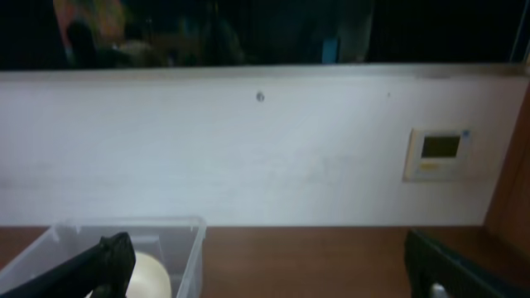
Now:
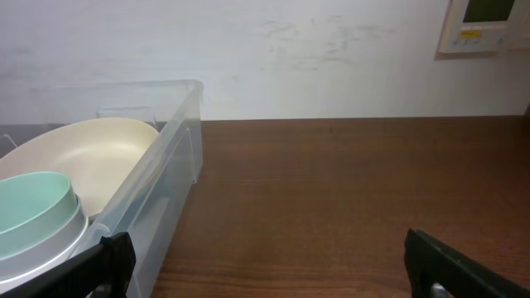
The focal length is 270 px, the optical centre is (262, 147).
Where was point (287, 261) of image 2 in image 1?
out of view
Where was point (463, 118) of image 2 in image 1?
[430, 229]
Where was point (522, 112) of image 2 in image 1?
[481, 223]
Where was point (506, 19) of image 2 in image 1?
[454, 156]
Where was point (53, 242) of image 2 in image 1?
out of view
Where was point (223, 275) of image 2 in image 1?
out of view
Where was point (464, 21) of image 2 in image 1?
[422, 157]
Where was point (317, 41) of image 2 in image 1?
[303, 166]
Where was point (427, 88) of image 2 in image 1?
[398, 204]
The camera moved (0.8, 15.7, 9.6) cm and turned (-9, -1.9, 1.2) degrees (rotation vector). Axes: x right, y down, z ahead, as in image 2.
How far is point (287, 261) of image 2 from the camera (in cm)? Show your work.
Same point in image 1: out of view, so can't triangulate
Depth ~ 28.7 cm
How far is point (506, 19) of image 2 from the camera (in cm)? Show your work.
Same point in image 1: (454, 156)
Lens distortion: small
With the camera's turn undone = (454, 156) rotated by (9, 1.9, -1.2) degrees = (469, 109)
Shift in y = 109 - 19 = 90 px
Pixels from centre = 109 - 147 = -38 px
Depth = (focal length * move down - pixels from centre * move ahead) / shift = (270 * 15.7 - (-38) * 9.6) / 90 = (4239 - (-364.8)) / 90 = 4603.8 / 90 = 51.2 cm
